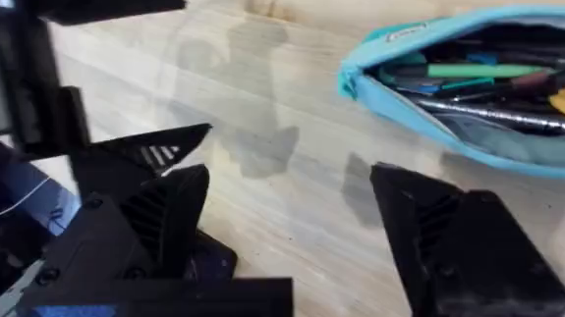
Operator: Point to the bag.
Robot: (460, 84)
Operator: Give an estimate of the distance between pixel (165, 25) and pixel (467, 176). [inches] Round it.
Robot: 17
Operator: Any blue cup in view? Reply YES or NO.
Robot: NO.
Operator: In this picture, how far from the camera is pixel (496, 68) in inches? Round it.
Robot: 11
